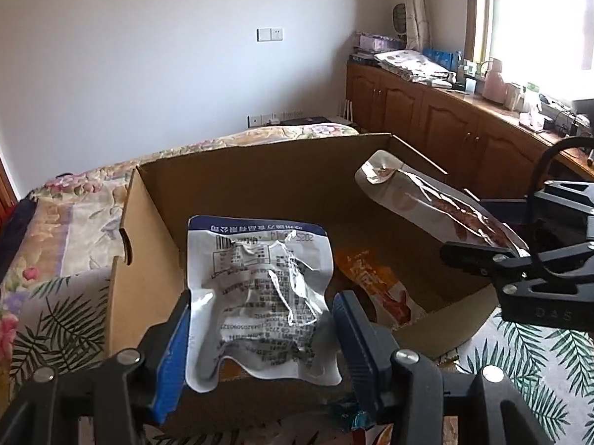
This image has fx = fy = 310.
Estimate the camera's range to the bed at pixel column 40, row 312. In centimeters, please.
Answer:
27.7 centimeters
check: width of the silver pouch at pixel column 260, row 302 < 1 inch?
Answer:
no
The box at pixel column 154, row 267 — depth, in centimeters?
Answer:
25.3 centimeters
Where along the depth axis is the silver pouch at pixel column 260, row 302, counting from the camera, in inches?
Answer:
4.3 inches
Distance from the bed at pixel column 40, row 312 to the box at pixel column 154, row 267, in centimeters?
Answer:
19.0 centimeters
